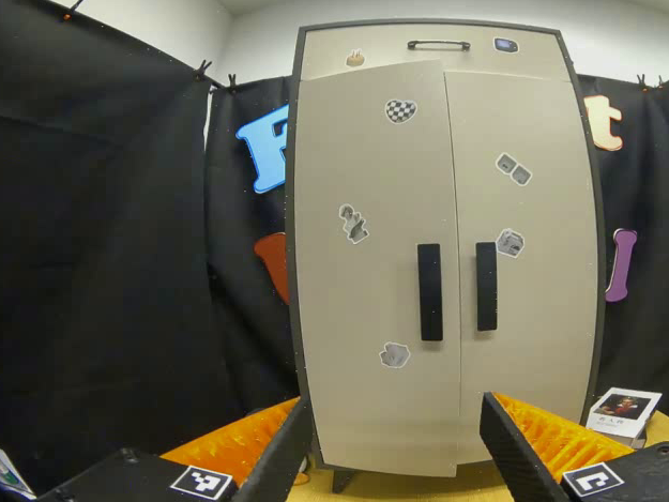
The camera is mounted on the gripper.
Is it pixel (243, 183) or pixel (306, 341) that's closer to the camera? Pixel (306, 341)
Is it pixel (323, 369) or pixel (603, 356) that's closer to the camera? Pixel (323, 369)
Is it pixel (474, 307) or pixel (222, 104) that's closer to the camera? Pixel (474, 307)
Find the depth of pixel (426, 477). Approximately 23.7 in
